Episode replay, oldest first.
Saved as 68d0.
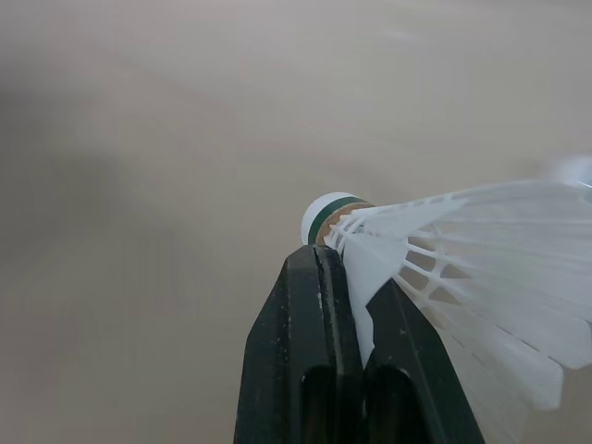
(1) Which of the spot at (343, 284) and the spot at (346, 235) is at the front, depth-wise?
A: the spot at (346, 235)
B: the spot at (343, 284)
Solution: B
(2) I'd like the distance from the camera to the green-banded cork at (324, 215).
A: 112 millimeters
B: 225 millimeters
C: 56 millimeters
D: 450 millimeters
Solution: A
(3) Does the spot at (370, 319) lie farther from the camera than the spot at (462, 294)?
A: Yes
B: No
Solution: B
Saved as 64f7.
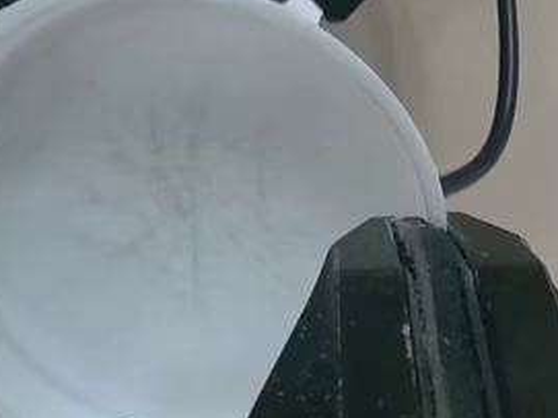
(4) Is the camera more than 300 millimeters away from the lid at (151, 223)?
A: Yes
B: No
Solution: B
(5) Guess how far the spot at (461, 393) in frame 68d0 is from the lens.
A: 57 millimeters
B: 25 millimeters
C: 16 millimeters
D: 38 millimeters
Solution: A
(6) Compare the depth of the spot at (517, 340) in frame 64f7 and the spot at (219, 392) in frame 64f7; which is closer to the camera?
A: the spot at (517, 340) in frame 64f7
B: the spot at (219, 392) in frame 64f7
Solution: A
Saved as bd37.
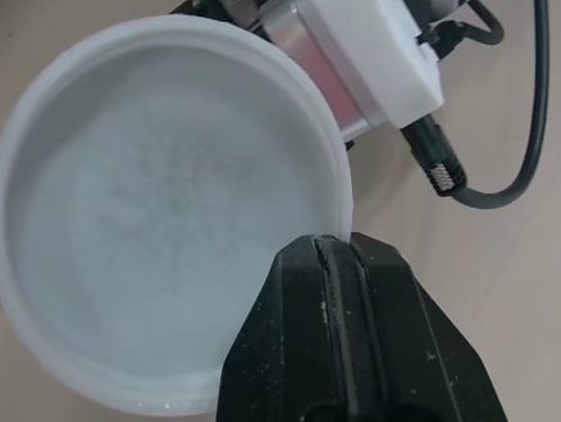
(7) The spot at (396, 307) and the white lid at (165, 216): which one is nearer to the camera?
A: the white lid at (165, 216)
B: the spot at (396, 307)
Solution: B
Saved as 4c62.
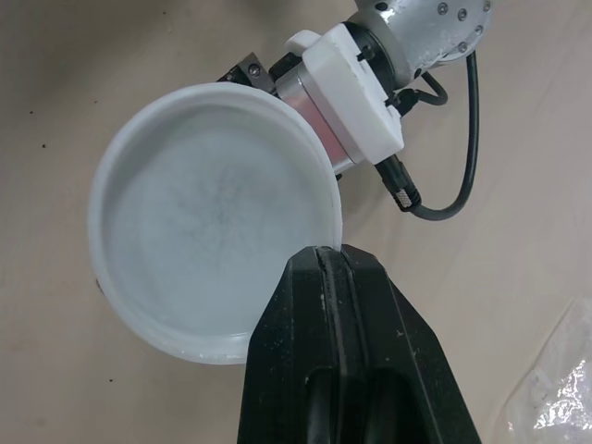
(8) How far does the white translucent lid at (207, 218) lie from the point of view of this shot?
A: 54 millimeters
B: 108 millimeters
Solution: B
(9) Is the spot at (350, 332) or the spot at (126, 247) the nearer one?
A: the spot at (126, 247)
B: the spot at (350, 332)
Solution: B
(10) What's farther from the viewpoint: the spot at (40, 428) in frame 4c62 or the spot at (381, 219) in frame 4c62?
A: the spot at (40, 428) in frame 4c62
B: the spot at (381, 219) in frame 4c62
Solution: B
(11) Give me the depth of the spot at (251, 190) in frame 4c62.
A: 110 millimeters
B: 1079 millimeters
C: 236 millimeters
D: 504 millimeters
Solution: A
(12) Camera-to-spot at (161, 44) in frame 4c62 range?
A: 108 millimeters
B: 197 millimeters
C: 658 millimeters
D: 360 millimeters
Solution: B
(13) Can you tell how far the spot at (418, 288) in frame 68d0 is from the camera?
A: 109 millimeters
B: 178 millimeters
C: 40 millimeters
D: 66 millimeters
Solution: A
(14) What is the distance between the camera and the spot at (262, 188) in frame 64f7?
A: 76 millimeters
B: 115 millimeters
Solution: B
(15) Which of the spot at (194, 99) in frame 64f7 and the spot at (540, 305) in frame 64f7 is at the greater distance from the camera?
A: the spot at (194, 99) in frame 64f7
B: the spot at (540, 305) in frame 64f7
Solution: A
